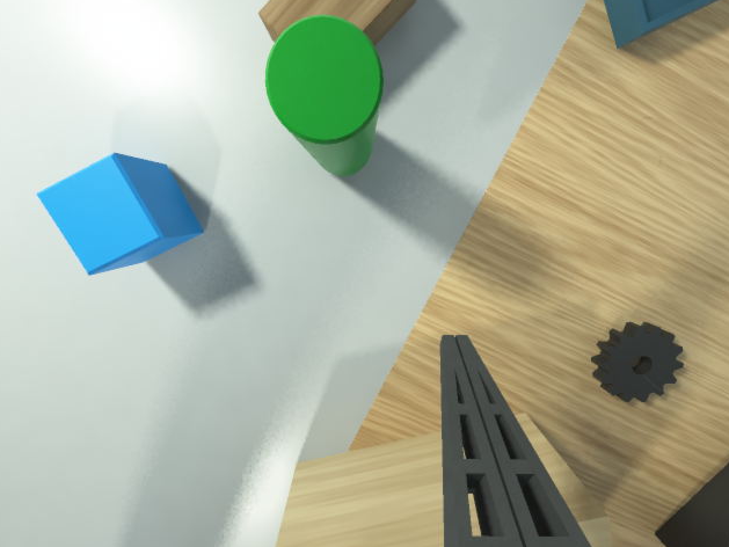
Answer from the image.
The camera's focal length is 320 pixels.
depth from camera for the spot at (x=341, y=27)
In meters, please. 0.08
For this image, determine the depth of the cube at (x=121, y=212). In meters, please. 0.13
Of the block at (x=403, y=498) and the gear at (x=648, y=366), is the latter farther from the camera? Yes
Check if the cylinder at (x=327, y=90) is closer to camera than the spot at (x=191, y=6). Yes
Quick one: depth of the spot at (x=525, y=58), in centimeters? 16
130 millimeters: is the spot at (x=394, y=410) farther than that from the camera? Yes
